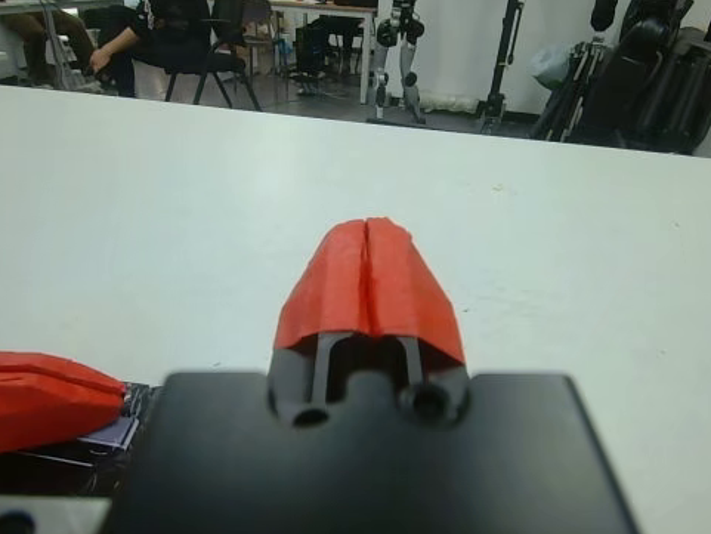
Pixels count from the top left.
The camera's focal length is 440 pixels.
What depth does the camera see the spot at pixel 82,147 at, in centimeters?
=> I'd say 51.2 centimeters.
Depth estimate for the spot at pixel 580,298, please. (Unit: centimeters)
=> Close to 29.3 centimeters.
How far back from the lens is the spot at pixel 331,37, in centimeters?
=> Looks like 441.9 centimeters.
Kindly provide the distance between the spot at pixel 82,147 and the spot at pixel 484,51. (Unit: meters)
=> Looks like 3.675 meters.
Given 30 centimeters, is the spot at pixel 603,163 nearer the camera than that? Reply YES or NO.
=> NO
